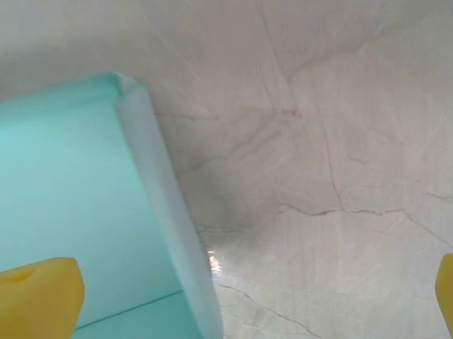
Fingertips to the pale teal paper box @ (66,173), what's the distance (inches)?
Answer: 4.0 in
